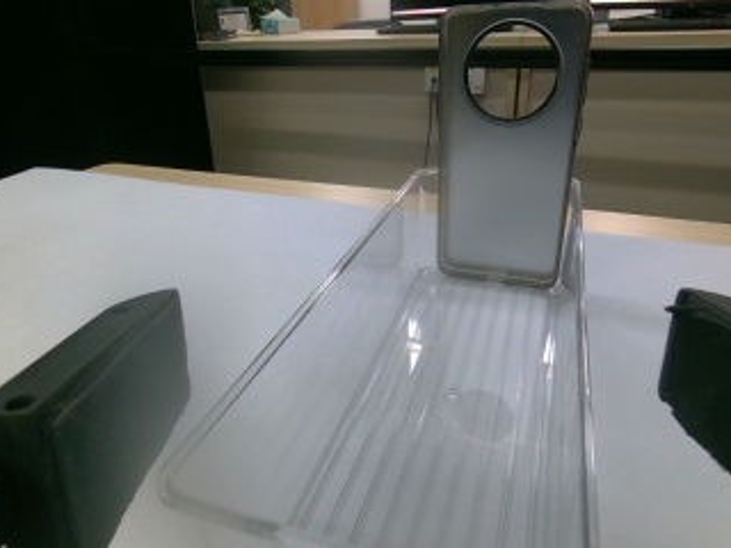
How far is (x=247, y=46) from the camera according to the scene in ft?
4.190

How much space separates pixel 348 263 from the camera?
0.713 feet

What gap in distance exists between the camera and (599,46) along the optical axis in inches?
37.18

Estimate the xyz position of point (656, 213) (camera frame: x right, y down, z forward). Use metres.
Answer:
(0.834, -0.173, 1.390)

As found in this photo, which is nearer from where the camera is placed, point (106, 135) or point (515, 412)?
point (515, 412)

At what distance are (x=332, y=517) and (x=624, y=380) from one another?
0.156 metres

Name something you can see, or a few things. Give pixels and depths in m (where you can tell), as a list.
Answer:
- grey phone case [512, 142]: 0.286 m
- clear plastic tray [432, 421]

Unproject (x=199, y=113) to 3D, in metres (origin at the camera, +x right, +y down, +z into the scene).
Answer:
(-0.453, -0.442, 1.367)

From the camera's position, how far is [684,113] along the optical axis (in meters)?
1.246

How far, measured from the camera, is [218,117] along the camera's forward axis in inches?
68.13

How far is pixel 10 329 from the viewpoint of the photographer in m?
0.312

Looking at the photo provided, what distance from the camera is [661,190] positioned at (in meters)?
1.357

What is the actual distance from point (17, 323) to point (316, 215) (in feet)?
0.774

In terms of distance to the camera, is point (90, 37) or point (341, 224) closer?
point (341, 224)

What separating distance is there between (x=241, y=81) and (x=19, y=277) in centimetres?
141.7

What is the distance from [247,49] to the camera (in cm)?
119.4

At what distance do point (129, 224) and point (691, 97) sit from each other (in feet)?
4.446

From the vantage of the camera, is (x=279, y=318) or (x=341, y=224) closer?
(x=279, y=318)
